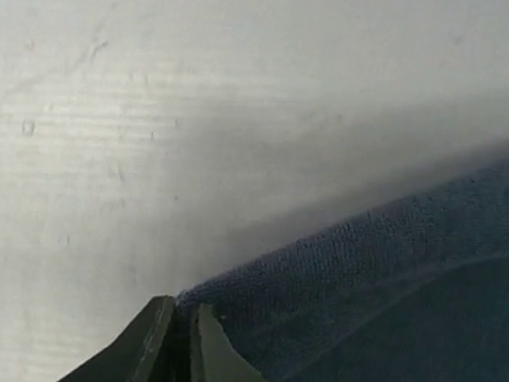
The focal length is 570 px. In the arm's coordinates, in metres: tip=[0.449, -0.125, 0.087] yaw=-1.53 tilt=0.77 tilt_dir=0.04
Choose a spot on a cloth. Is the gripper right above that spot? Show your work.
Cloth: at (501, 294)
Where the gripper would land: (189, 272)
Gap right in the picture ≈ 0.116 m
Gap up in the picture ≈ -0.006 m
Picture right, in the arm's axes = (cos(yaw), sin(yaw)) = (cos(-1.53), sin(-1.53)) = (0.041, -0.999)
Picture up, in the arm's axes = (-sin(yaw), cos(yaw)) = (0.999, 0.041)
Move = gap right · picture right + gap up · picture up = 0.116 · (0.041, -0.999) + (-0.006) · (0.999, 0.041) = (-0.001, -0.116) m
Target = tip + move = (0.449, -0.125) + (-0.001, -0.116) = (0.448, -0.241) m
Length of the move = √((-0.001)² + (-0.116)²) = 0.116 m
Lined up (within 0.02 m)? 0.116 ≥ 0.02, so no
